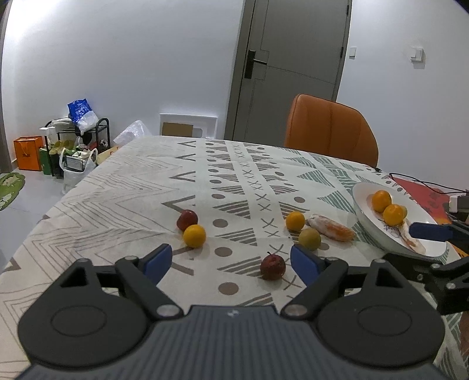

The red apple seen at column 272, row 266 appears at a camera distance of 7.6 inches.
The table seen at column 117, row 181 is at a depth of 11.9 inches.
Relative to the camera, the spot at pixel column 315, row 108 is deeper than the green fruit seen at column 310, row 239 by 20.4 inches.
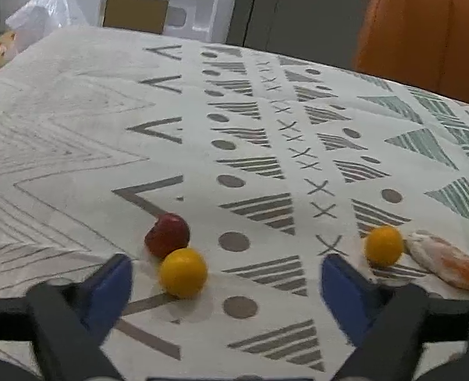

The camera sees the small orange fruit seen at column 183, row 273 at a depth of 8.1 inches.
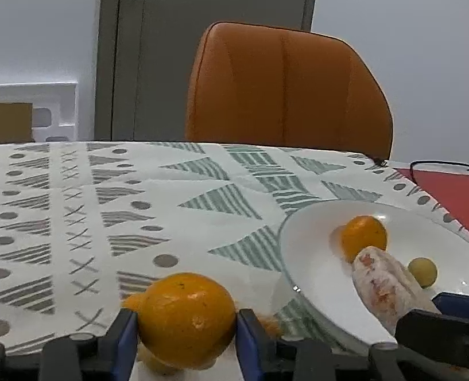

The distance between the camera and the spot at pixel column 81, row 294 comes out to 10.6 inches.
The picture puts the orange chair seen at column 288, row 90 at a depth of 34.1 inches.
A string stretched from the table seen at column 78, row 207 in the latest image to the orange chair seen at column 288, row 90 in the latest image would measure 23.6 inches.
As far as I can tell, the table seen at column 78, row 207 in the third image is 14.6 inches from the camera.
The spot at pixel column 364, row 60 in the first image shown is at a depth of 44.7 inches.
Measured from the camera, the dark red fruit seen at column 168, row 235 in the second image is 8.8 inches away.
